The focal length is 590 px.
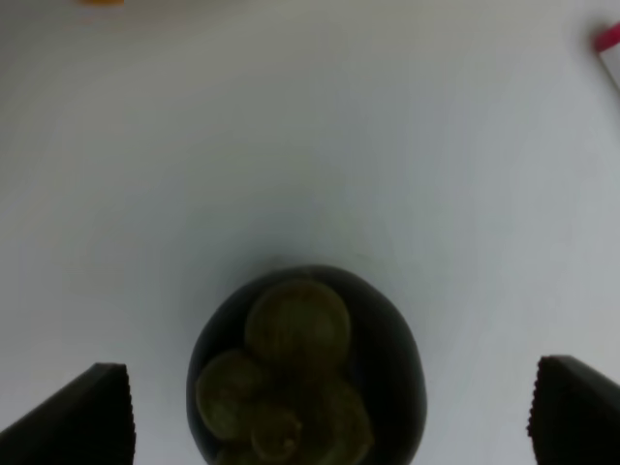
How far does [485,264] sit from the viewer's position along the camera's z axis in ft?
0.65

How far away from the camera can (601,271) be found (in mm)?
203

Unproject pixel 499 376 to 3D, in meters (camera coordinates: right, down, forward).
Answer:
(0.062, 0.047, 0.200)

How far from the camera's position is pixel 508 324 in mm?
200

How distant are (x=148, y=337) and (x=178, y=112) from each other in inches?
2.86

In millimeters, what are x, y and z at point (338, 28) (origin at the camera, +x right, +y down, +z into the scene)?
(7, -67, 191)

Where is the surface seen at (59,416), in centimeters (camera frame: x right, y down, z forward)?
(-4.2, 2.9, 9.6)

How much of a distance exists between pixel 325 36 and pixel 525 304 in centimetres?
11.1

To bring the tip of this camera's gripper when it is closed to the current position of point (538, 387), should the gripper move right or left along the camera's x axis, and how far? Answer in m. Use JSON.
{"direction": "right", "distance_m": 0.038}

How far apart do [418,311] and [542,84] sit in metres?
0.09

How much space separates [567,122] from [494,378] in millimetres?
89

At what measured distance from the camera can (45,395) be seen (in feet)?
0.62

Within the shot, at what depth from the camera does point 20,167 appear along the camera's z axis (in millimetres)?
184

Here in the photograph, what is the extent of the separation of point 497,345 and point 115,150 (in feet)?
0.46

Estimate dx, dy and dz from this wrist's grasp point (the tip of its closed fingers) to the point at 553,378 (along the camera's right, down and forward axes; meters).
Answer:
(0.040, -0.004, -0.016)

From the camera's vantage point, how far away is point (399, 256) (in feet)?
0.64

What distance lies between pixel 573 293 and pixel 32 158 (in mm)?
182

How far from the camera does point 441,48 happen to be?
194 mm

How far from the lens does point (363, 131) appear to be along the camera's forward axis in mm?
193

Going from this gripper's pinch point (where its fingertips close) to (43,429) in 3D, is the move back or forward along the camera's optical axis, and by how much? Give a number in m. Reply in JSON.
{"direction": "back", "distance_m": 0.031}

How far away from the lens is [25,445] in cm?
8.9

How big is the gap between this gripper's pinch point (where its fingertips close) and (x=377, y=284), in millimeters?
75
